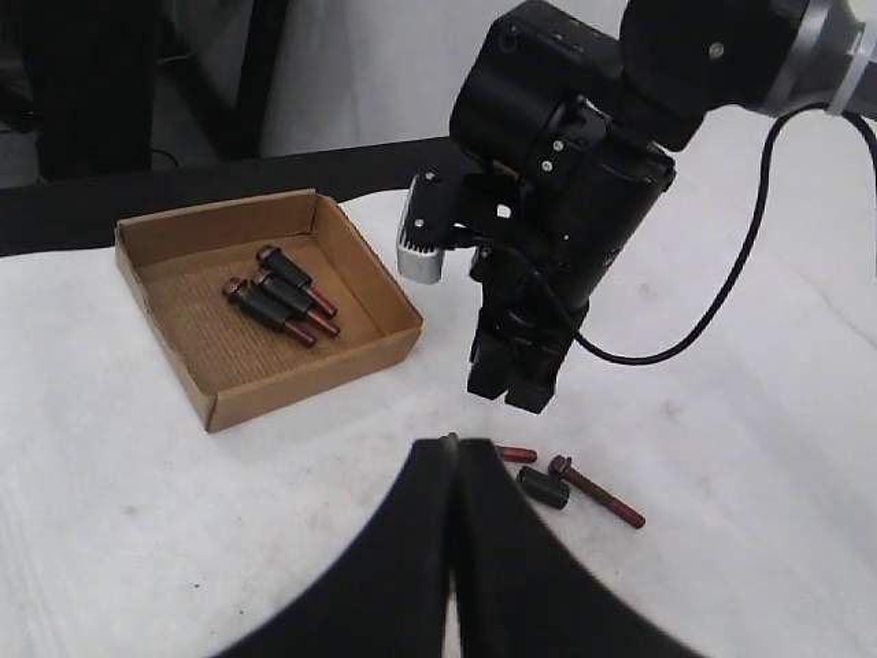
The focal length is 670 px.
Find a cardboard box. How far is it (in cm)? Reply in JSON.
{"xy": [241, 370], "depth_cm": 44.8}
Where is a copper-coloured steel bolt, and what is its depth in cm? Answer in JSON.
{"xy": [515, 455], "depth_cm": 47.1}
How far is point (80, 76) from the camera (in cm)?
87.9
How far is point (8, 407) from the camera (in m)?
0.382
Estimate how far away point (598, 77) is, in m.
0.293
